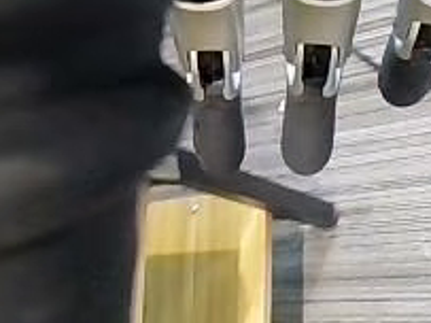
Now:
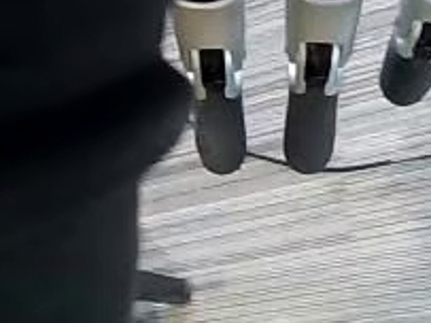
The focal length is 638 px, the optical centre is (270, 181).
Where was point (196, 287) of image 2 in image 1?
[343, 212]
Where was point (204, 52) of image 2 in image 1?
on the gripper
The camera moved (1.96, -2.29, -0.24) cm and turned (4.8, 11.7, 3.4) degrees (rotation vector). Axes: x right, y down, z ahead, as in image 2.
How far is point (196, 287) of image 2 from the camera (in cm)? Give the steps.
Match in image 1: (343, 212)
Lens distortion: small
Without the rotation = (343, 212) rotated by (-4.8, -11.7, -3.4) degrees = (216, 265)
Parallax in y = 265 - 287 = -22 px
Pixels from centre = 265 - 181 = 84 px
Depth = (focal length * move down - pixels from centre * move ahead) / parallax = (638 * (-2.29) - 84 * (-0.24)) / (-22) = (-1461.02 - (-20.16)) / (-22) = -1440.86 / (-22) = 65.5 cm
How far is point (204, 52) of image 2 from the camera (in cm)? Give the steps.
Match in image 1: it moves with the camera, so can't triangulate
Estimated depth ≈ 14.1 cm
